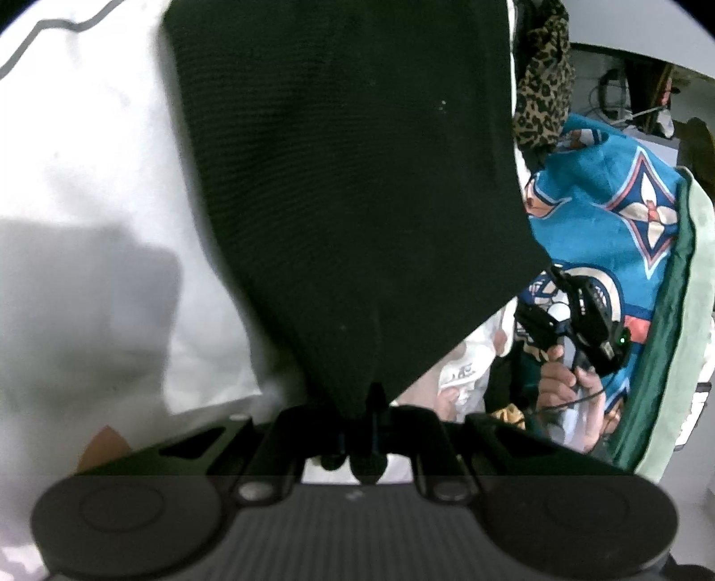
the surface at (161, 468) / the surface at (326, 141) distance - 11 cm
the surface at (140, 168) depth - 6 cm
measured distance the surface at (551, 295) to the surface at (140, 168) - 54 cm
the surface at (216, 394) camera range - 10 cm
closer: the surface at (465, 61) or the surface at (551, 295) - the surface at (465, 61)
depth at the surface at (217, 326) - 9 cm
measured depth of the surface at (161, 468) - 6 cm
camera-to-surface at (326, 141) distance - 10 cm
